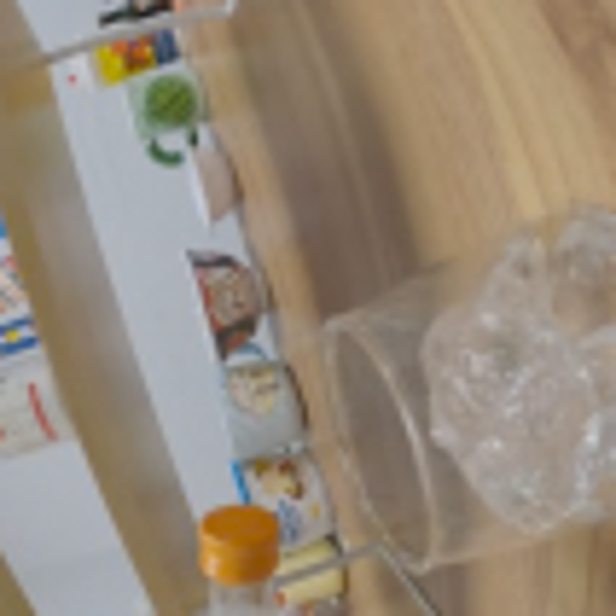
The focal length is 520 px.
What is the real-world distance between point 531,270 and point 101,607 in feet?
6.379

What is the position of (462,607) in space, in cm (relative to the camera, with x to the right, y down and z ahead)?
(10.3, 17.7, 26.5)

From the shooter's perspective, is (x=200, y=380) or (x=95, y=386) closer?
(x=95, y=386)

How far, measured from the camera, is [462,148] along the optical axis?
172mm

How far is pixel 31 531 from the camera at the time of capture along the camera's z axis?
6.052ft

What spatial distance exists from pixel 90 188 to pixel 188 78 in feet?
4.833

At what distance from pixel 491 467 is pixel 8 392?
0.169 m

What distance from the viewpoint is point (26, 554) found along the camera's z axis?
72.45 inches

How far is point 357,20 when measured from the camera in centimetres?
20.1

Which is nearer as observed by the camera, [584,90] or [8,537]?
[584,90]

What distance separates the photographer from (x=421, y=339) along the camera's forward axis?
3.80 inches

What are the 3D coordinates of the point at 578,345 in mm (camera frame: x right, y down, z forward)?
(55, 5, 93)

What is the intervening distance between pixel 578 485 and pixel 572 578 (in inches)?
4.04

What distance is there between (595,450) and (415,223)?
15.1cm

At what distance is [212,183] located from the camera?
0.567 meters

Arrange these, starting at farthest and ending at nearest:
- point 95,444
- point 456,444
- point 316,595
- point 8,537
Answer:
1. point 8,537
2. point 316,595
3. point 95,444
4. point 456,444

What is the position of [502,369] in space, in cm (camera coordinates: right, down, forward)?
(3.7, 1.0, 9.2)

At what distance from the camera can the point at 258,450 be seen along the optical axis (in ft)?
1.930

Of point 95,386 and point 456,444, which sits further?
point 95,386

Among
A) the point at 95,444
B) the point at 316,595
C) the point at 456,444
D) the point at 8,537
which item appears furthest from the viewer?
the point at 8,537

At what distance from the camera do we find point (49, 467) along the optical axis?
185.8 cm

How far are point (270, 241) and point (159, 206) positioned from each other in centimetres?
154.2

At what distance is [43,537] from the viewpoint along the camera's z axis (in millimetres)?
1861
